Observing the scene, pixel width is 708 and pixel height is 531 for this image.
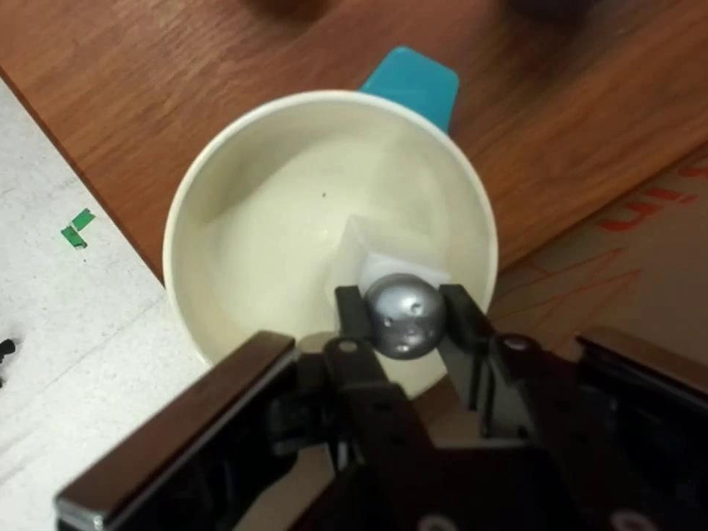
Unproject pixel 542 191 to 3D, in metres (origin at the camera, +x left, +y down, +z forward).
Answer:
(-0.092, -0.036, 0.273)

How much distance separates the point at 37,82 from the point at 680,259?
280 millimetres

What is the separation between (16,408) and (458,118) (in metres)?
1.10

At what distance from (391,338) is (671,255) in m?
0.13

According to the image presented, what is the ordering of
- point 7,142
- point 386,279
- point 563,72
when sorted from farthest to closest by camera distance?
1. point 7,142
2. point 563,72
3. point 386,279

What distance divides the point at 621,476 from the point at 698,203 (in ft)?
0.64

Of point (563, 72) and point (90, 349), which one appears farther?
point (90, 349)

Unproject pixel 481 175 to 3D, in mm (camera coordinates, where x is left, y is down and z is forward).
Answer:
(-62, -44, 268)

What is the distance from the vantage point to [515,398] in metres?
0.10

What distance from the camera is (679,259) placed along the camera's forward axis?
8.30 inches

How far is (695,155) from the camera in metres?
0.27

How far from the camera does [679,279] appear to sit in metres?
0.20

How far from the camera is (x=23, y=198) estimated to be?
3.080ft

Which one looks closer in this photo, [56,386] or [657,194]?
[657,194]

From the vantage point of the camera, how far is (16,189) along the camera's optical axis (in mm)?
934

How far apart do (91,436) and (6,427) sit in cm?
16.9

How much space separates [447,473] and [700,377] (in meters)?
0.07

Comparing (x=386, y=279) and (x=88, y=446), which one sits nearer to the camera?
(x=386, y=279)

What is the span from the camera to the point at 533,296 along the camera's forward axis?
0.25 meters

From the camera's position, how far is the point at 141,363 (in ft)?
3.36

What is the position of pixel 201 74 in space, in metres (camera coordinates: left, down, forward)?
(0.070, -0.088, 0.245)

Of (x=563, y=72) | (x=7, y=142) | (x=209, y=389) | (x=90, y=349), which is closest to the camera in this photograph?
(x=209, y=389)

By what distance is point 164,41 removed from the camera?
0.24 meters
